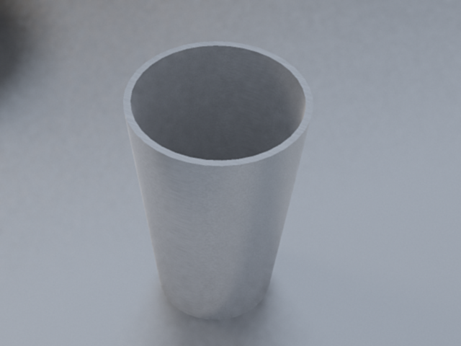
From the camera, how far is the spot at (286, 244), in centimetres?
49.9
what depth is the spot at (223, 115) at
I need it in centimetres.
45.3
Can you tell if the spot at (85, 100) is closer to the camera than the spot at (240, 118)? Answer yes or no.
no
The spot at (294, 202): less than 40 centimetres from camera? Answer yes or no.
no
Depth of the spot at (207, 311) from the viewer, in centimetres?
45.9
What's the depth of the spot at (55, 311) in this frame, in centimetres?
46.6
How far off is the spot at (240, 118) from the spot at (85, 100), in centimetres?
15.2
